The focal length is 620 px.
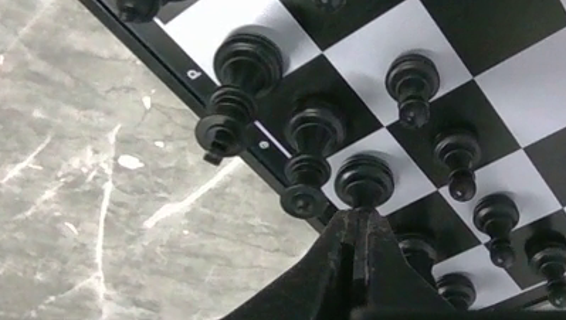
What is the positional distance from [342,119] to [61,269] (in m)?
0.16

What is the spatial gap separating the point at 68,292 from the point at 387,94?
18.3 cm

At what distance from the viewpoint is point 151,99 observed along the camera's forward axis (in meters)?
0.22

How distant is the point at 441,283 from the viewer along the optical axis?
8.92 inches

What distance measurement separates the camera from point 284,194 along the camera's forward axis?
163 mm

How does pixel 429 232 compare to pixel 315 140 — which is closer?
pixel 315 140

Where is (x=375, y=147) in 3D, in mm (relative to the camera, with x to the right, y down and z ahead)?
(30, -4, 195)

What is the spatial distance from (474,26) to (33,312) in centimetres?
24.0

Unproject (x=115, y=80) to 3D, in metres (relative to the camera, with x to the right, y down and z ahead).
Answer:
(-0.054, -0.027, 0.215)

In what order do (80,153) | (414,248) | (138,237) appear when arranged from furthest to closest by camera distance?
(138,237)
(80,153)
(414,248)

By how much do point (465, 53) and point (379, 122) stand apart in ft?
0.11

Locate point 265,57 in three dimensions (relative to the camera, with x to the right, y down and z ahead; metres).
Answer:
(-0.004, -0.029, 0.173)

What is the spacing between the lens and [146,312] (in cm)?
29.2

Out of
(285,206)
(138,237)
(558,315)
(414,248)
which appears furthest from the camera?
(138,237)

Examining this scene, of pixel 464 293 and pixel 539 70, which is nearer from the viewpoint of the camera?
pixel 539 70

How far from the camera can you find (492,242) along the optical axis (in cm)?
21.0

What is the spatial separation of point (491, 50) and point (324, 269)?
0.312 ft

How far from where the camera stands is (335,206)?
21.4 centimetres

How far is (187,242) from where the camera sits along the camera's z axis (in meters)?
0.26

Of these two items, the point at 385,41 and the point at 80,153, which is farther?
the point at 80,153

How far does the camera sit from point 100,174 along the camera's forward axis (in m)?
0.24

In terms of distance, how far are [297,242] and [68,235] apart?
92 mm

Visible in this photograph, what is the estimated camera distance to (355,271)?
0.347 feet
